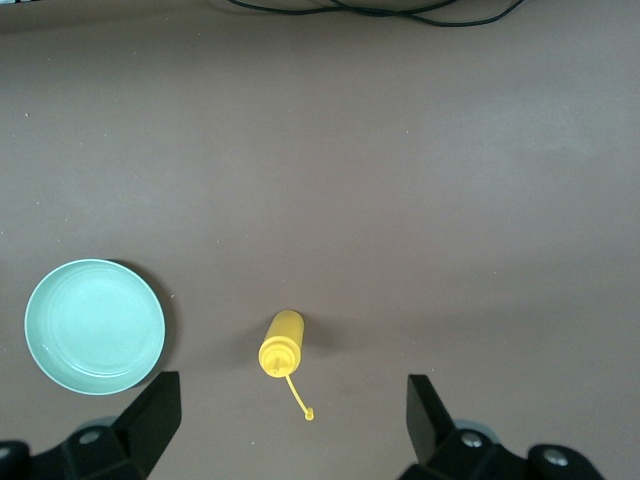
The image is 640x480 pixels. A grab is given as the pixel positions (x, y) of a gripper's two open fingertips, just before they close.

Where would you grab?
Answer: [[253, 343], [308, 357]]

